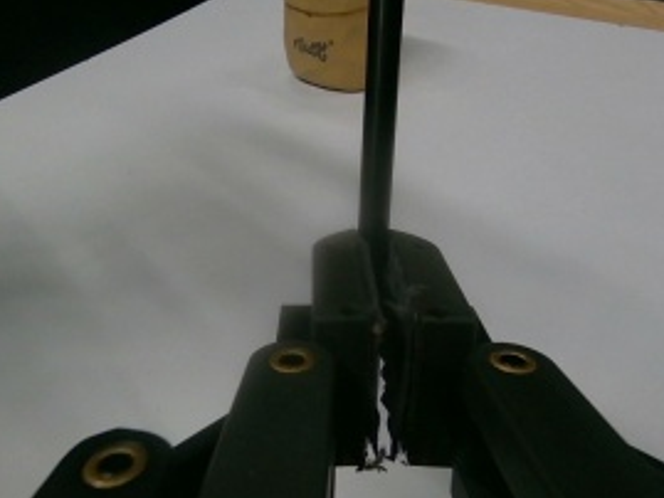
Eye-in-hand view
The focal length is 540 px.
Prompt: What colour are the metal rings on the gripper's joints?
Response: Gold or brass

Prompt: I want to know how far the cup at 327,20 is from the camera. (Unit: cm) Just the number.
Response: 35.5

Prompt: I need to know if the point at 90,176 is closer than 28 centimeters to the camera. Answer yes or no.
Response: No

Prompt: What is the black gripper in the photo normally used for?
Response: It is used for grasping and holding objects so they can be picked up or moved.

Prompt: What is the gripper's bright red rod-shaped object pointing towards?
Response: The rod held in the gripper isn't bright red; it is dark, nearly black.

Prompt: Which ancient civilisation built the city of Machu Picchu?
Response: Machu Picchu was built by the Inca civilisation.

